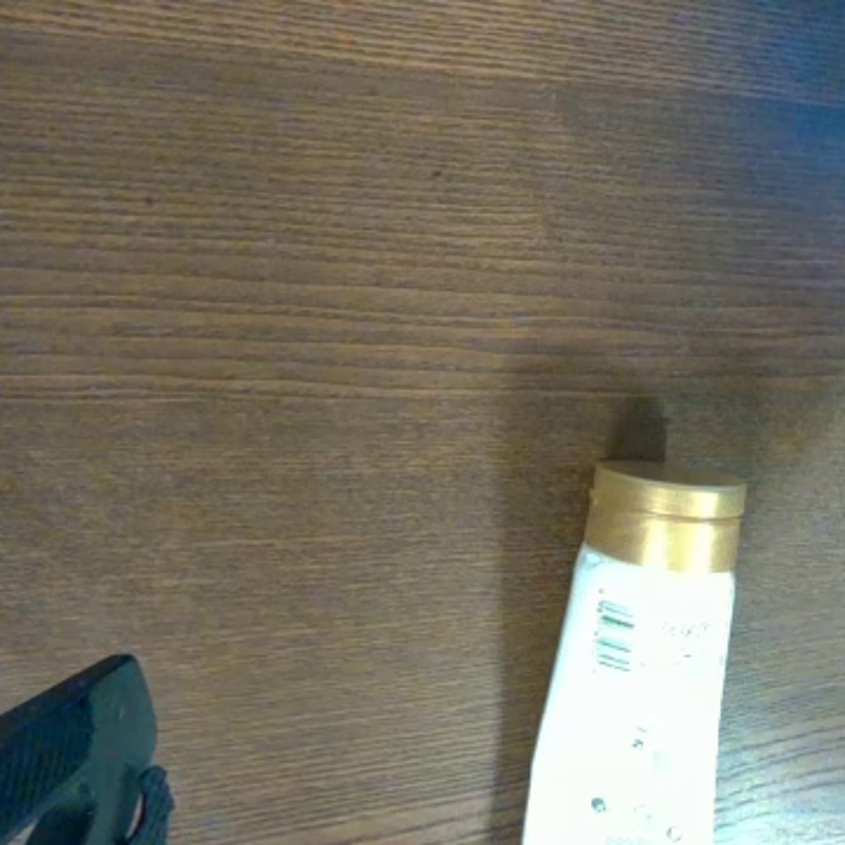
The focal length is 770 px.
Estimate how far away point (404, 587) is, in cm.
25.2
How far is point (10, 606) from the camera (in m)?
0.222
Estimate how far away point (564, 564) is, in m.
0.265
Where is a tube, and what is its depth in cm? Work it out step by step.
Location: (627, 740)
Opposite edges: (560, 650), (723, 666)
Size in pixels = sqrt((723 - 560)^2 + (666 - 650)^2) = 164 px
Physical size: about 5.1 cm
Depth = focal length * physical size / size in pixels = 770 * 5.1 / 164 = 23.9 cm
